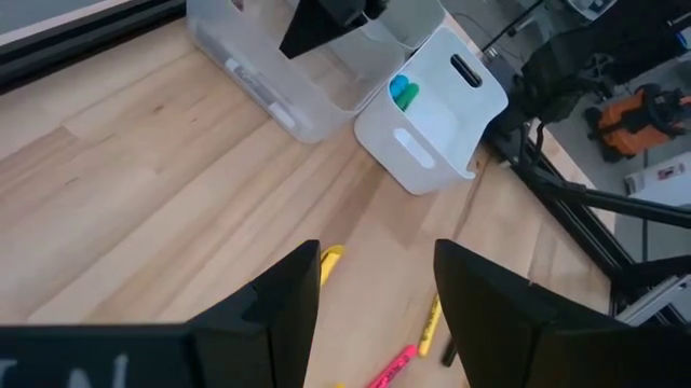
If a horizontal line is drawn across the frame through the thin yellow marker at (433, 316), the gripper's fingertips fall above it.
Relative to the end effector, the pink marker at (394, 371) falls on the right.
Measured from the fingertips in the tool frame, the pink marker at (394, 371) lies 1.3 inches to the right, 8.4 inches down and 6.2 inches forward.
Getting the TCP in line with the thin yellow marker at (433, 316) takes 3.2 inches to the right and 7.7 inches down.
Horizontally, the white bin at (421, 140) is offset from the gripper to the right.
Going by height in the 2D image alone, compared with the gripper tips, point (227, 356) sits lower.
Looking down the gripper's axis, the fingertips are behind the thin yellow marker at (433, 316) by 8.4 inches.
